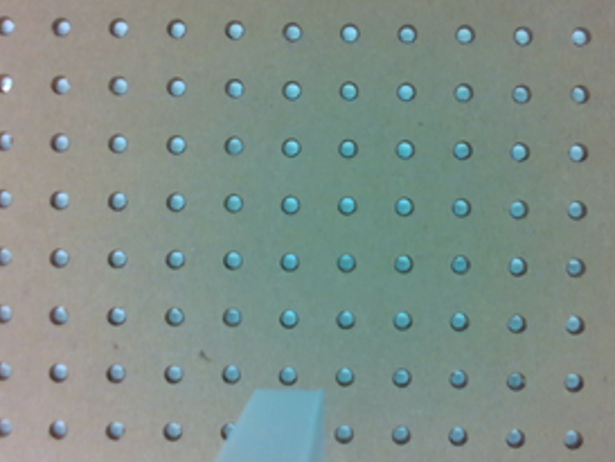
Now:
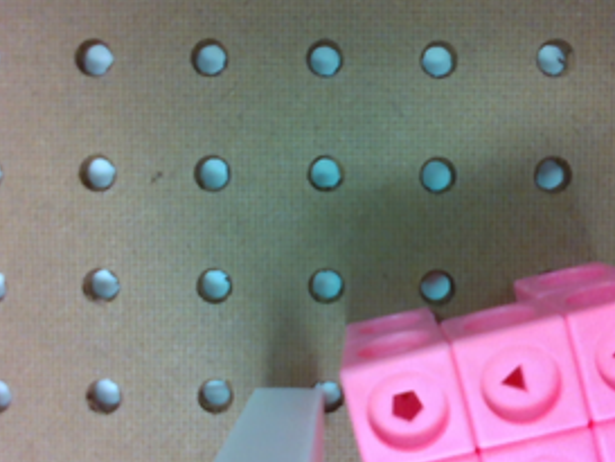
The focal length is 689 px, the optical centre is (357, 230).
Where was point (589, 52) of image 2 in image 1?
out of view
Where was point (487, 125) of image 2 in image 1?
out of view
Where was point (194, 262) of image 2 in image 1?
out of view
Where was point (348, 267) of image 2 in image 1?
out of view
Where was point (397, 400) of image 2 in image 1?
out of view
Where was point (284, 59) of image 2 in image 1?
out of view
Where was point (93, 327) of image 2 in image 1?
out of view
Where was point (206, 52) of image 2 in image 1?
out of view
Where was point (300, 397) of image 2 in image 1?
moved
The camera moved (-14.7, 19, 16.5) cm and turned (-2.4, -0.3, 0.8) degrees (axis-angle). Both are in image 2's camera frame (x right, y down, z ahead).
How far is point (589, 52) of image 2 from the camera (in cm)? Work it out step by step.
Same point in image 1: out of view, so can't triangulate
Estimated depth ≈ 15.2 cm
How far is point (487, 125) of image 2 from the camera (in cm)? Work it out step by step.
Same point in image 1: out of view, so can't triangulate
Estimated depth ≈ 15.3 cm
